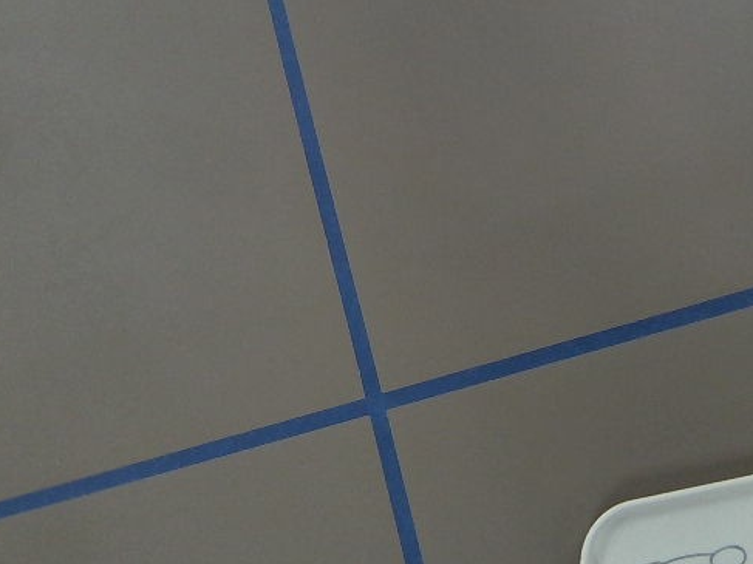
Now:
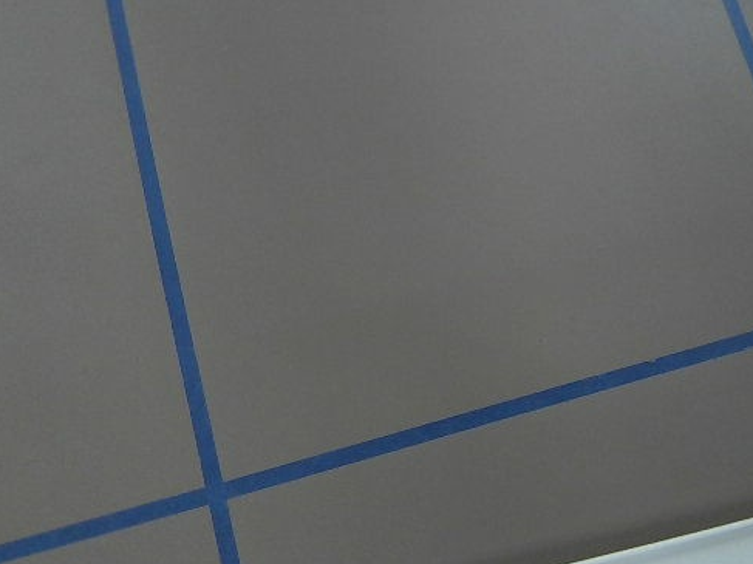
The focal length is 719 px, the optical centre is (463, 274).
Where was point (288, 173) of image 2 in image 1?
[431, 91]
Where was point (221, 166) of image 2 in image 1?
[366, 86]
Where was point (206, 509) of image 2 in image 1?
[367, 419]
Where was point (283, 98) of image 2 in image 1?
[423, 15]
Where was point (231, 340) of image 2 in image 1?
[383, 257]
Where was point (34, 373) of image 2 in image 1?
[202, 291]
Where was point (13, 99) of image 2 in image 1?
[169, 33]
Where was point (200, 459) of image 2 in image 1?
[359, 372]
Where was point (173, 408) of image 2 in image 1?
[332, 323]
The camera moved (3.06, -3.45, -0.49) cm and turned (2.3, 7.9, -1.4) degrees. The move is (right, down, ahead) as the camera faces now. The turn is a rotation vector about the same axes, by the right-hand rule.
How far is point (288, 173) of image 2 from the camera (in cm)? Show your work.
Same point in image 1: (431, 91)
Lens distortion: small
Without the rotation = (431, 91) rotated by (-2.3, -7.9, 1.4) degrees = (335, 117)
Disparity in y = 117 − 173 = -56 px
Pixels from centre = 117 − 274 = -157 px
Depth = (focal length × move down − pixels from centre × move ahead) ÷ disparity = (719 × (-3.45) − (-157) × (-0.49)) ÷ (-56) = (-2480.55 − 76.93) ÷ (-56) = -2557.48 ÷ (-56) = 45.7 cm
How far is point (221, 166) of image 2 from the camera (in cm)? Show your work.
Same point in image 1: (366, 86)
Lens distortion: small
Without the rotation = (366, 86) rotated by (-2.3, -7.9, 1.4) degrees = (268, 108)
Disparity in y = 108 − 166 = -58 px
Pixels from centre = 108 − 274 = -166 px
Depth = (focal length × move down − pixels from centre × move ahead) ÷ disparity = (719 × (-3.45) − (-166) × (-0.49)) ÷ (-58) = (-2480.55 − 81.34) ÷ (-58) = -2561.89 ÷ (-58) = 44.2 cm
